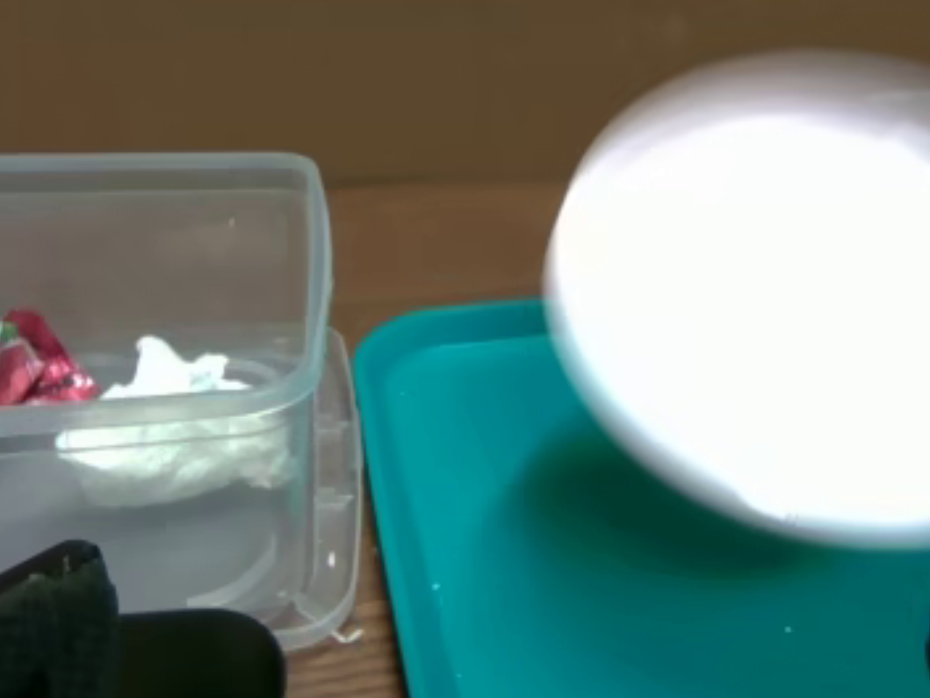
Prompt: To point my fingers straight at the tray at (620, 628), up or down in my image? Return JSON.
Response: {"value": "down"}

Prompt: How far is the tray at (620, 628) in front of your fingers, counting only the gripper's forward direction, in mm? Return JSON.
Response: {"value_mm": 145}

Prompt: What is the projected distance from the fingertips to the white tissue along the approach direction, in mm? Return JSON.
Response: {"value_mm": 135}

